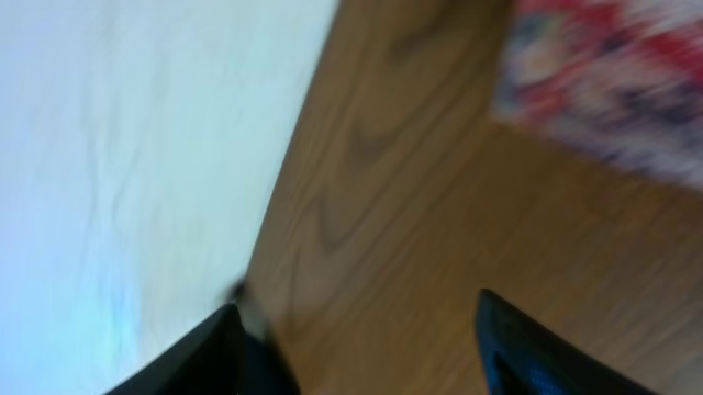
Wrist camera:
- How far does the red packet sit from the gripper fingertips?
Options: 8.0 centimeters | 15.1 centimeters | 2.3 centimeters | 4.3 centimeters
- 15.1 centimeters
